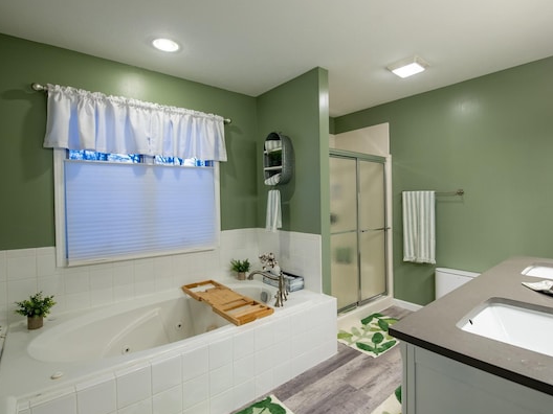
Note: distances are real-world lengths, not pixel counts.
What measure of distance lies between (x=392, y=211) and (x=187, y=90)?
8.73 feet

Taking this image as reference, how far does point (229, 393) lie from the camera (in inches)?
72.0

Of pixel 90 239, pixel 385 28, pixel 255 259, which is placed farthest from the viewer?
pixel 255 259

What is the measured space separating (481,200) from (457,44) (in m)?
1.45

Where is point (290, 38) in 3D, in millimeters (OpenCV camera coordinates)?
(111, -1239, 2045)

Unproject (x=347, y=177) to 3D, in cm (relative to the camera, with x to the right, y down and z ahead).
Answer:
(79, -33, 303)

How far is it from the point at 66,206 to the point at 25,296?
687 millimetres

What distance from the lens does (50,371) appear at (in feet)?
5.03

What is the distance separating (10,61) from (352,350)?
11.3ft

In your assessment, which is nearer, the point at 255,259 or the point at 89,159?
the point at 89,159

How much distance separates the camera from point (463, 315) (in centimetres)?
113

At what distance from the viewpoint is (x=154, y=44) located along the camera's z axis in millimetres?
2160

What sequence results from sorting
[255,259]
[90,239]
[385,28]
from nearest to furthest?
[385,28] < [90,239] < [255,259]

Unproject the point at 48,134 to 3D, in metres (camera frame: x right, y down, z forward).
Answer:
(-1.66, -0.53, 2.18)

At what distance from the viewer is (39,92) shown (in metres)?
2.20

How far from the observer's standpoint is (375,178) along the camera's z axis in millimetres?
3306

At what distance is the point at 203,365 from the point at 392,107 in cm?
326

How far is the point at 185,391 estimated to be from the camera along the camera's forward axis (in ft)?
5.51

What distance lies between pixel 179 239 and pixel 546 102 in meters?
3.45

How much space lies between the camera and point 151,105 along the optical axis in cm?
256

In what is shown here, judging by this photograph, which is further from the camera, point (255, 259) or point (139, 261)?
point (255, 259)

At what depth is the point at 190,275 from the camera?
282cm

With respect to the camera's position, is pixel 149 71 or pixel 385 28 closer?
pixel 385 28
